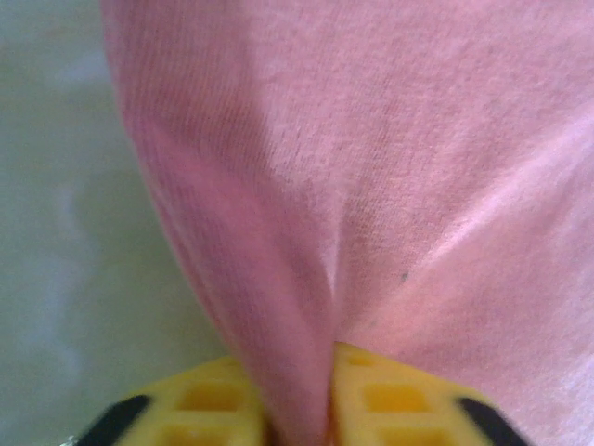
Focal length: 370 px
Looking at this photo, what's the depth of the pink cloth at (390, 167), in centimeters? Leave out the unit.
9.3
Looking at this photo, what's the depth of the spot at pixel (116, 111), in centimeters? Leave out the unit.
6.9
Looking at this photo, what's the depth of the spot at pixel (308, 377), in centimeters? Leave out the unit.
7.1
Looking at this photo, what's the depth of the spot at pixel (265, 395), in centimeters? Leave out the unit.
6.5
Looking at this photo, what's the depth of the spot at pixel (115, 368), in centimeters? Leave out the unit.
7.9
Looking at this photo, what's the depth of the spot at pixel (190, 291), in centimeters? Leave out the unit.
8.3
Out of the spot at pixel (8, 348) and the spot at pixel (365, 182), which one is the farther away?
spot at pixel (365, 182)
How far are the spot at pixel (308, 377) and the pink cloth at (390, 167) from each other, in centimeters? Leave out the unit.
5.4
